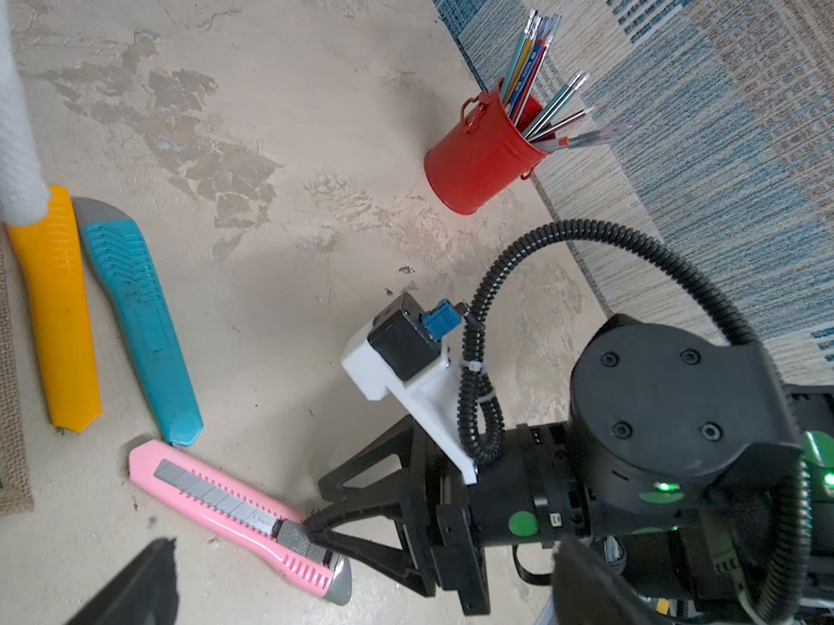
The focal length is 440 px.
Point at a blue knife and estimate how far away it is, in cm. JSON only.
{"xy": [113, 241], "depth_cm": 27.6}
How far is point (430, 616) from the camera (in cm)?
31.9
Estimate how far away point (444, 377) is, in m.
0.221
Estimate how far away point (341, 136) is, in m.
0.454
